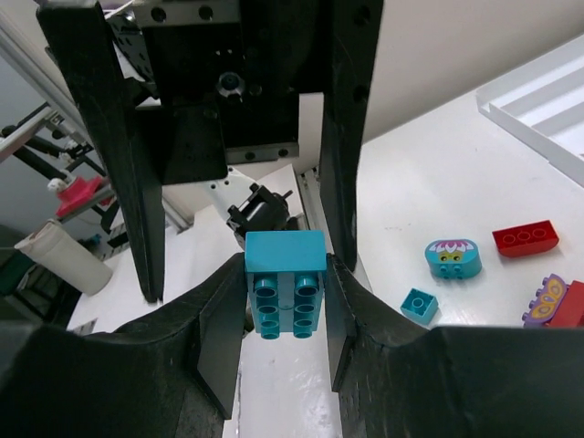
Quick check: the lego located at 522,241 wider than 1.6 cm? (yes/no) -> yes
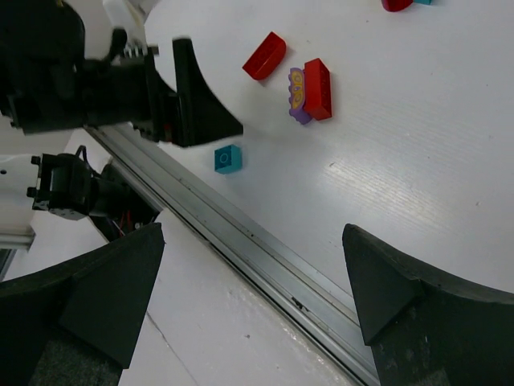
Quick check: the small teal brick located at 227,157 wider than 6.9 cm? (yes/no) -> no
